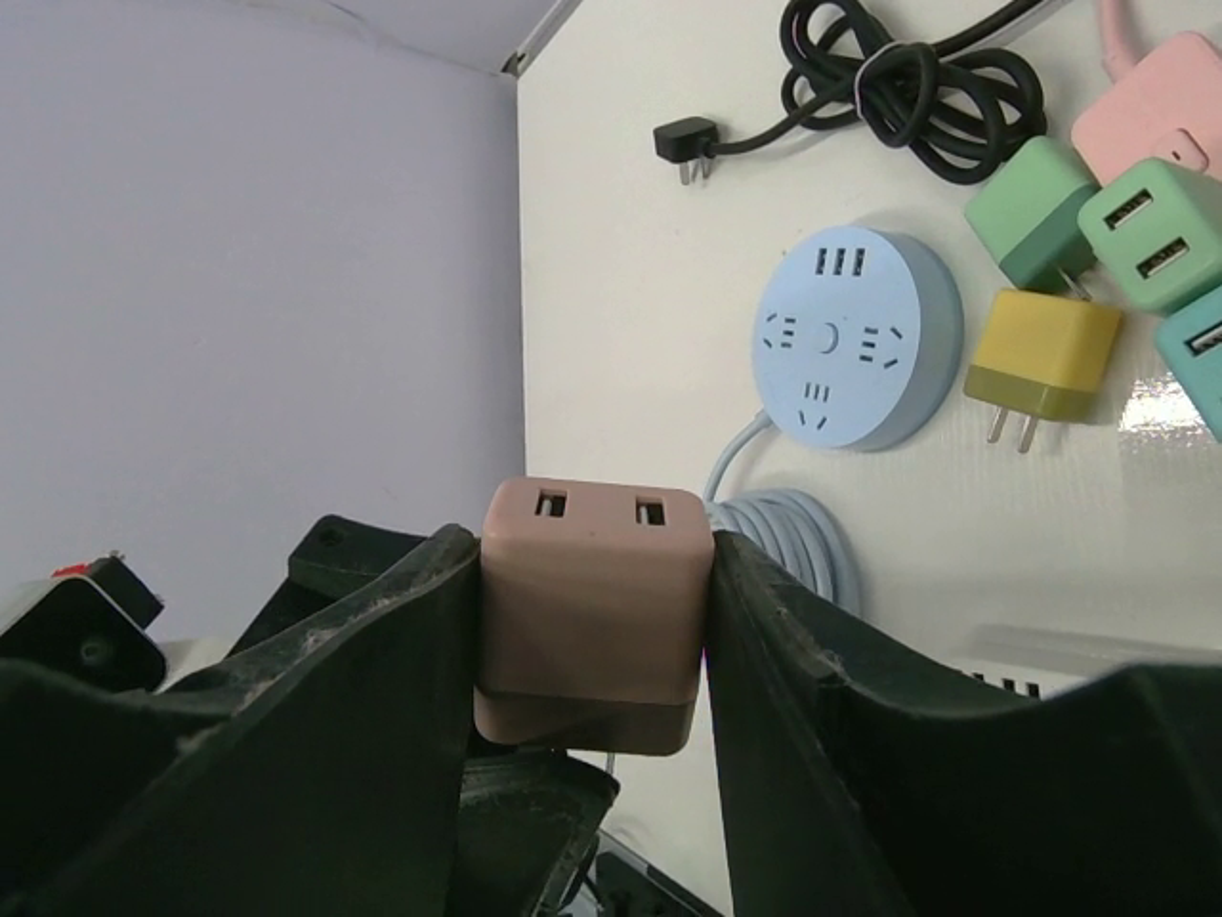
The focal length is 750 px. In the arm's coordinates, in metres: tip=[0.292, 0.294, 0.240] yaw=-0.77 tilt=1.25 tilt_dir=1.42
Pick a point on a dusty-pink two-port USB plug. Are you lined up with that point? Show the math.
Dusty-pink two-port USB plug: pixel (592, 612)
Where the gripper would land if it went straight down: (1161, 513)
Offset right in the image ≈ 0.024 m, after correcting for the viewing angle (in raw pixels, the point is left of the landing spot)
Offset up in the image ≈ -0.007 m
Image right, in the arm's axes = (cos(yaw), sin(yaw)) = (cos(-0.77), sin(-0.77)) = (0.718, -0.696)
Image up, in the arm's axes = (-sin(yaw), cos(yaw)) = (0.696, 0.718)
Move = offset right × image right + offset up × image up = 0.024 × (0.718, -0.696) + (-0.007) × (0.696, 0.718) = (0.012, -0.022) m
Goal = tip + move = (0.292, 0.294) + (0.012, -0.022) = (0.304, 0.272) m
Length of the move = √(0.012² + (-0.022)²) = 0.025 m
Lined up (within 0.02 m)? 0.025 ≥ 0.02, so no
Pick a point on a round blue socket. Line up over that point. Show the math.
Round blue socket: pixel (854, 344)
Where the gripper would land if it went straight down: (1161, 513)
Offset right in the image ≈ -0.115 m
Offset up in the image ≈ 0.072 m
Image right, in the arm's axes = (cos(yaw), sin(yaw)) = (cos(-0.77), sin(-0.77)) = (0.718, -0.696)
Image up, in the arm's axes = (-sin(yaw), cos(yaw)) = (0.696, 0.718)
Move = offset right × image right + offset up × image up = -0.115 × (0.718, -0.696) + 0.072 × (0.696, 0.718) = (-0.032, 0.132) m
Goal = tip + move = (0.292, 0.294) + (-0.032, 0.132) = (0.260, 0.426) m
Length of the move = √((-0.032)² + 0.132²) = 0.136 m
Lined up to begin with (within 0.02 m)? 0.136 ≥ 0.02, so no
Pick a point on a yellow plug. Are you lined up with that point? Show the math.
Yellow plug: pixel (1041, 360)
Where the gripper would land if it went straight down: (1161, 513)
Offset right in the image ≈ -0.027 m
Offset up in the image ≈ 0.056 m
Image right, in the arm's axes = (cos(yaw), sin(yaw)) = (cos(-0.77), sin(-0.77)) = (0.718, -0.696)
Image up, in the arm's axes = (-sin(yaw), cos(yaw)) = (0.696, 0.718)
Move = offset right × image right + offset up × image up = -0.027 × (0.718, -0.696) + 0.056 × (0.696, 0.718) = (0.020, 0.059) m
Goal = tip + move = (0.292, 0.294) + (0.020, 0.059) = (0.312, 0.353) m
Length of the move = √(0.020² + 0.059²) = 0.062 m
Lined up (within 0.02 m)? 0.062 ≥ 0.02, so no
